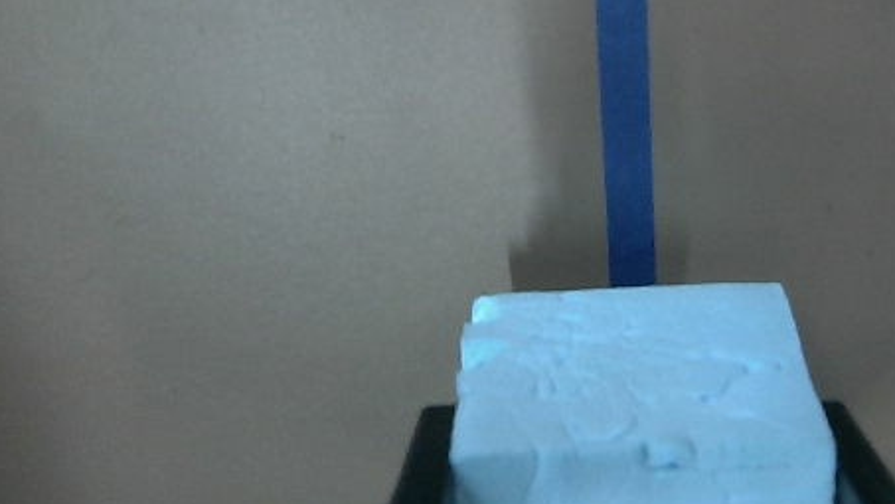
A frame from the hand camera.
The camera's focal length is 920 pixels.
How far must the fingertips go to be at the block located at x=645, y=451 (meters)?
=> 0.022m
